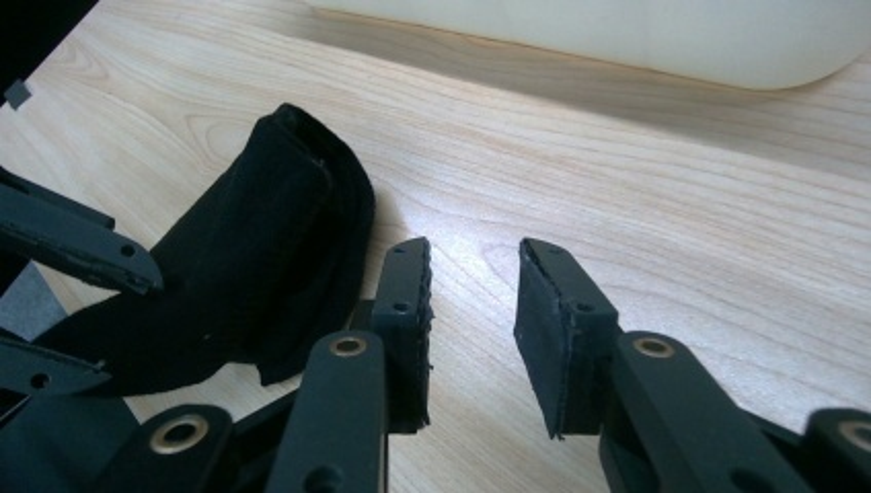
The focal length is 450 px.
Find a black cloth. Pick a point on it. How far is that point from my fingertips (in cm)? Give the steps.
Where the fingertips would meet: pixel (469, 272), depth ≈ 11.2 cm
Black cloth: pixel (257, 255), depth ≈ 15.5 cm
Forward = object depth - fingertip depth = 15.5 - 11.2 = 4.3 cm
Right of the fingertips ≈ -7.0 cm
Down from the fingertips ≈ -0.3 cm
Straight-line distance = √(forward² + right² + down²) = √(4.3² + (-7.0)² + (-0.3)²) = 8.2 cm
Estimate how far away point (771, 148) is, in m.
0.138
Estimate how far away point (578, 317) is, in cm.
6.4
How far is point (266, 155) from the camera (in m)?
0.154
